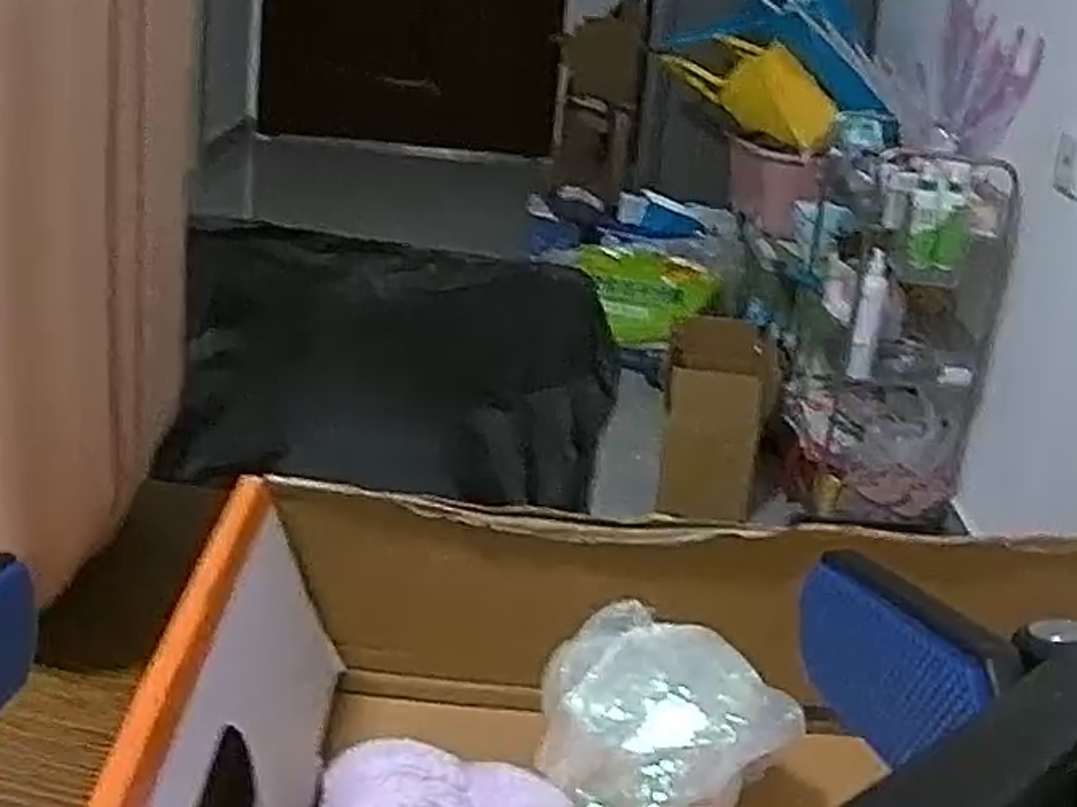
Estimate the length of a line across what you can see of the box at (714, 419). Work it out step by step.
Physical size ≈ 17.1 cm
Endpoints: (666, 416), (766, 423)
Apparent size = √((766 - 666)² + (423 - 416)²) = 100 px
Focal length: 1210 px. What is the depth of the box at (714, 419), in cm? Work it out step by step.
Depth = focal length · physical size / apparent size = 1210 · 17.1 / 100 = 206.9 cm
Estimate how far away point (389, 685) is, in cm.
34.2
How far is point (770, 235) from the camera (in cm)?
242.7
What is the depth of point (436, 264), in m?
1.158
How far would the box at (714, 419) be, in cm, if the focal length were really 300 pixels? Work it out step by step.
Depth = focal length · physical size / apparent size = 300 · 17.1 / 100 = 51.3 cm
